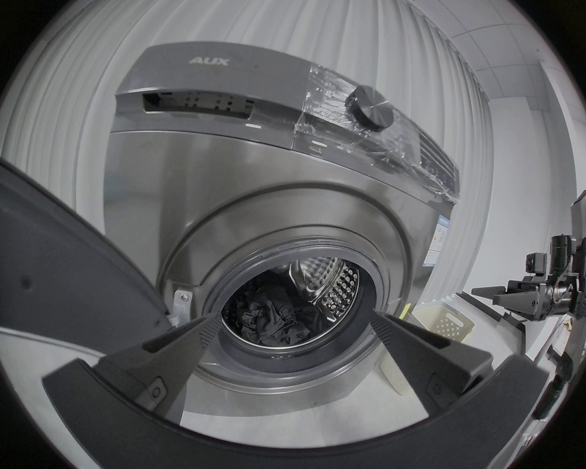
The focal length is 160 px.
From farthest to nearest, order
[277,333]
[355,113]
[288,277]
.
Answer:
[288,277] > [277,333] > [355,113]

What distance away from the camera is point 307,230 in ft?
0.62

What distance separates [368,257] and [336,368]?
30.8 cm

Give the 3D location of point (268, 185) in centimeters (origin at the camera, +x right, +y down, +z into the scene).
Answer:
(-2.4, -4.9, 15.5)

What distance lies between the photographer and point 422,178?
19.4 centimetres

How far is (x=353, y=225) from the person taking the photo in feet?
0.65

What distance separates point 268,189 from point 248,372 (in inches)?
13.39

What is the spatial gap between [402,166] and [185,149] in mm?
260

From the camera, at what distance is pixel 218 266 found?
175 mm

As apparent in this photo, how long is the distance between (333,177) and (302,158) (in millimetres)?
41

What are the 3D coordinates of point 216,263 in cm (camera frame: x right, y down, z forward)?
(-8.8, 3.4, 17.3)

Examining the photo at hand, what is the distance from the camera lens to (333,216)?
0.19 metres

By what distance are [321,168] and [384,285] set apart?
0.24 meters

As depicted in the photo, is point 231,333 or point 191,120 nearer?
point 191,120

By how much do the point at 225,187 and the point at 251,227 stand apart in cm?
5.0

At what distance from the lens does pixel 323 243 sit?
0.19 meters

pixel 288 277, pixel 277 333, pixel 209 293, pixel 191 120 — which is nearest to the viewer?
pixel 191 120

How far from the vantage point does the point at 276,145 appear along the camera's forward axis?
0.465 ft

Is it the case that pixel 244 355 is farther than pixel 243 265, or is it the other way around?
pixel 244 355

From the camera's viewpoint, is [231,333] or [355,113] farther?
[231,333]

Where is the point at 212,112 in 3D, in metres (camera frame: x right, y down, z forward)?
(-0.075, -0.115, 0.118)

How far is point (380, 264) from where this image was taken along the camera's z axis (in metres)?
0.24

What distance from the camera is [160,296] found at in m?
0.14
